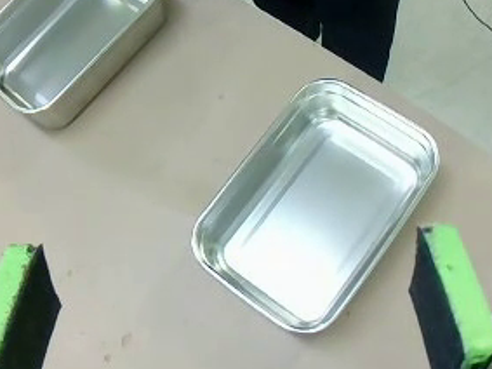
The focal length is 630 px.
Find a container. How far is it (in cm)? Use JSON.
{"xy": [310, 211], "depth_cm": 50.4}
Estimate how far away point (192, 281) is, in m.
0.496
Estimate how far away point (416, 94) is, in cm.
147.1
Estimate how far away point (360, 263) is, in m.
0.473
